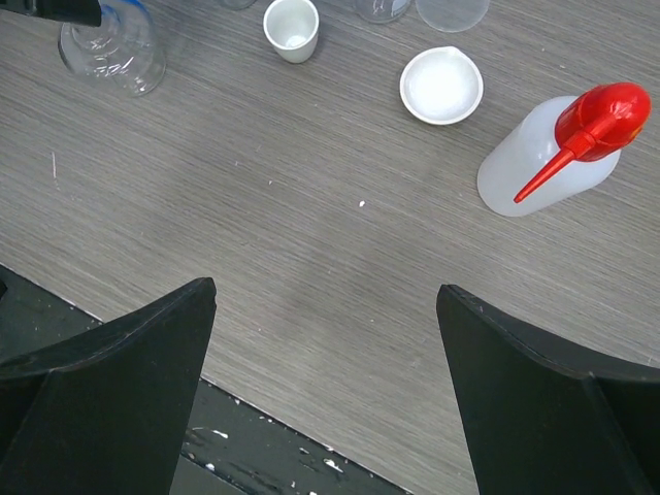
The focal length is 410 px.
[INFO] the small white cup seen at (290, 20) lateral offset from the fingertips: 0.03 metres to the left.
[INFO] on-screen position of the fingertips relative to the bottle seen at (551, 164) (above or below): Below.
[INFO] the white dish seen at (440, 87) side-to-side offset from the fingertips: 0.09 metres to the right.
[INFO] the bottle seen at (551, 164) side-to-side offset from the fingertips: 0.11 metres to the right.
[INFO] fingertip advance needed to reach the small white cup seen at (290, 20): 0.27 metres.
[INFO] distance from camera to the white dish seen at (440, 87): 0.33 metres.
